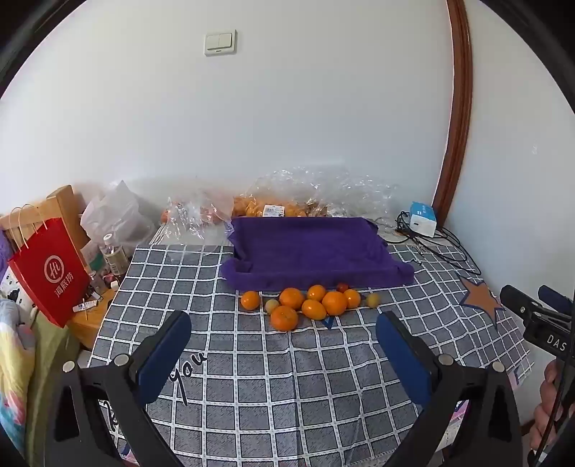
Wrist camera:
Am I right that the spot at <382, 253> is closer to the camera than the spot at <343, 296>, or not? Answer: Nope.
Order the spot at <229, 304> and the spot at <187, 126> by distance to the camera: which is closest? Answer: The spot at <229, 304> and the spot at <187, 126> differ in depth, and the closer of them is the spot at <229, 304>.
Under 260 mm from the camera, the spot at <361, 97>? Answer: Nope.
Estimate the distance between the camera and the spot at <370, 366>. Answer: As far as I can tell, the spot at <370, 366> is 271 mm from the camera.
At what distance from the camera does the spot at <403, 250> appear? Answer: The camera sees the spot at <403, 250> at a depth of 512 mm.
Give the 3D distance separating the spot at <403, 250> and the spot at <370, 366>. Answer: The segment joining the spot at <403, 250> and the spot at <370, 366> has a length of 345 mm.
